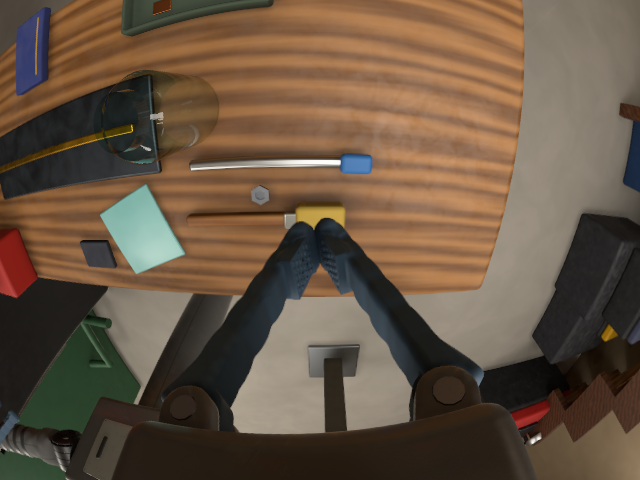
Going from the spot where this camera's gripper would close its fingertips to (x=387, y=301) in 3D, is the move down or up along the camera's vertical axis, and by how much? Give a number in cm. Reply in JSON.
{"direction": "down", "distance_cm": 2.2}

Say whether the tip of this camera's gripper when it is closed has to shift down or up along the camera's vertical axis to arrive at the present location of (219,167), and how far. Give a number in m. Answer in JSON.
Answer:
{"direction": "up", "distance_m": 0.118}

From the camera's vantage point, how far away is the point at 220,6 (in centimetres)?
28.5

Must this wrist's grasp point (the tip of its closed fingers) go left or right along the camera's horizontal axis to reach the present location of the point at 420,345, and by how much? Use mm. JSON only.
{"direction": "right", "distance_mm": 34}

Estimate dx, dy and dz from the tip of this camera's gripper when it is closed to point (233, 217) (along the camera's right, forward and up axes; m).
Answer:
(-0.144, 0.277, 0.039)

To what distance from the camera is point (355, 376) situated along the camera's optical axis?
2019mm

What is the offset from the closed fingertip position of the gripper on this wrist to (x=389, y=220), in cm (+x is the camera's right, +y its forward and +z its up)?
(12.5, 30.5, 3.5)

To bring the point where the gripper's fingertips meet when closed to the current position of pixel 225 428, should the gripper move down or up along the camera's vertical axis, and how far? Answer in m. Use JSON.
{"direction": "down", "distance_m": 0.060}

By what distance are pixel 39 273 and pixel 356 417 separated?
2781 millimetres

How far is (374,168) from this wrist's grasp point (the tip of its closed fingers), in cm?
30.1

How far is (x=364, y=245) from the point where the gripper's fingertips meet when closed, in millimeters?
338

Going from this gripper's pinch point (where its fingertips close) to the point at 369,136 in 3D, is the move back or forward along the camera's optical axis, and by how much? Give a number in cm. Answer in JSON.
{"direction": "forward", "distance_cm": 23.7}

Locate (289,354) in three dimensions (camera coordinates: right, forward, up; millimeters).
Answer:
(-219, 1878, -824)

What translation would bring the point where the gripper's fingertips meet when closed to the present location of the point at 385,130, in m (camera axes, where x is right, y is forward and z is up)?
(0.105, 0.232, 0.174)

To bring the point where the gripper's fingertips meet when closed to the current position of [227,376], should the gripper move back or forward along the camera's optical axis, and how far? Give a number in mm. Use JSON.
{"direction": "back", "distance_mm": 88}

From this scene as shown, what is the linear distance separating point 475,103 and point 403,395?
99.01 inches

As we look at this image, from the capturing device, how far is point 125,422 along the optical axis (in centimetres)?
43.2

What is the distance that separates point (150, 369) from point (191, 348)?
2.033 meters

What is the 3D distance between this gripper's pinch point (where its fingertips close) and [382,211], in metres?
0.321

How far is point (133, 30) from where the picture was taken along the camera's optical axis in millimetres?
285
